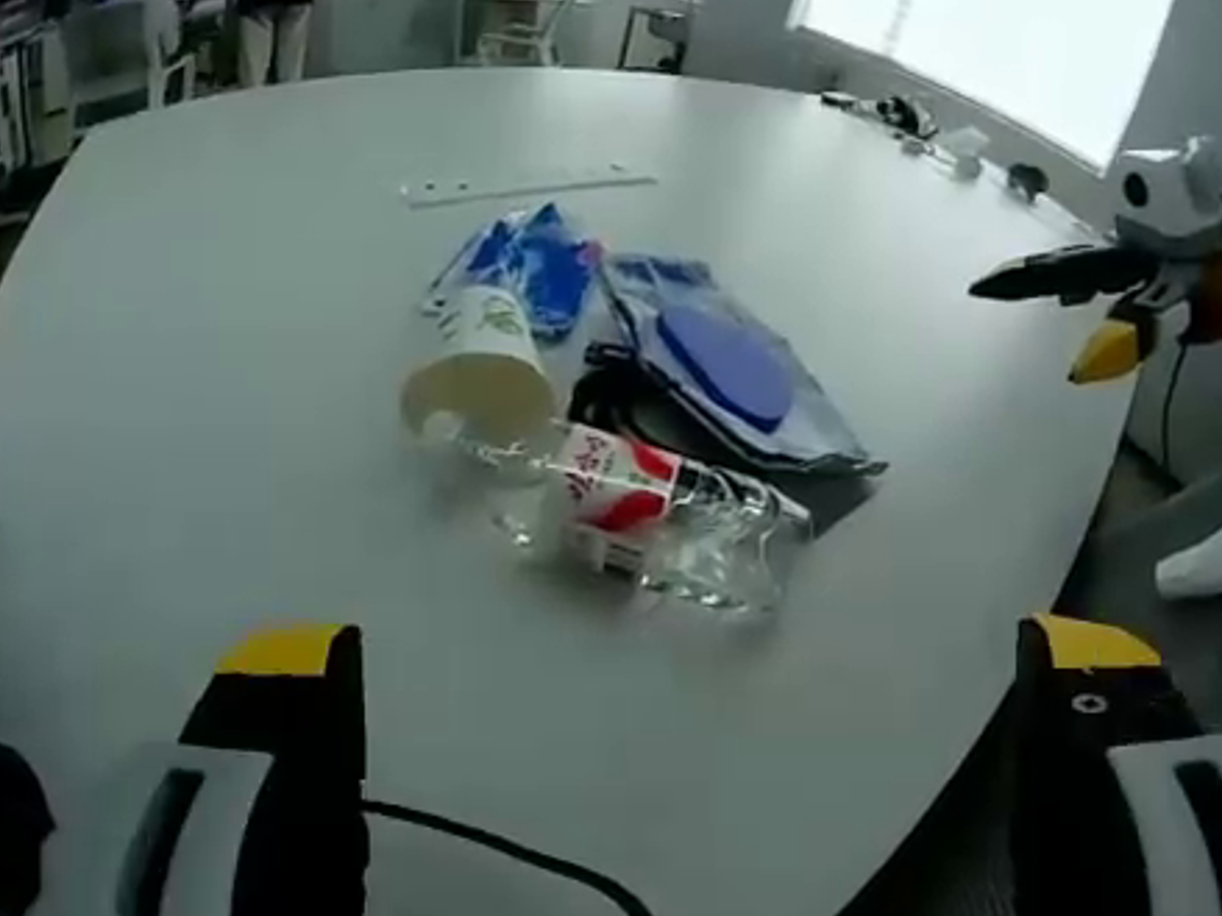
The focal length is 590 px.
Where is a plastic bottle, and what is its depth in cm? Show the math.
Pixel: (700, 533)
Edge pixels: (591, 566), (628, 441)
Span in pixels = √((628 - 591)² + (566 - 441)²) = 130 px
True span ≈ 5.5 cm
Depth = focal length × true span / span in pixels = 590 × 5.5 / 130 = 25.0 cm
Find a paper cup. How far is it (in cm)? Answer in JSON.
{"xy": [488, 377], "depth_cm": 25.7}
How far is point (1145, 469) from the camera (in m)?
1.956
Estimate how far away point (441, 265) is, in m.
0.416
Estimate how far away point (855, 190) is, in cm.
85.8
